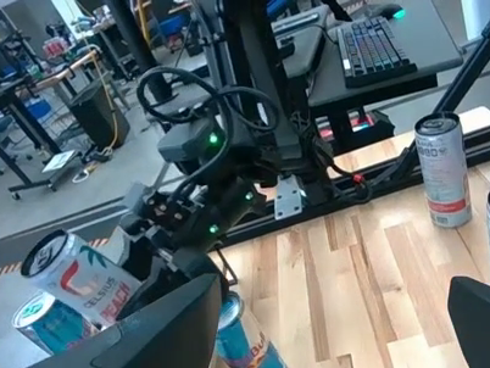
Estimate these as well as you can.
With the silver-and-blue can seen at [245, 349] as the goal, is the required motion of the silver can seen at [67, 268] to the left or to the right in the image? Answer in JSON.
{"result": "right"}
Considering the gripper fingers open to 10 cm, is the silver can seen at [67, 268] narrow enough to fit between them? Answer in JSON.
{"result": true}
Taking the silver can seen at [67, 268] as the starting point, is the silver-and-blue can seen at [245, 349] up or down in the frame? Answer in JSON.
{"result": "down"}
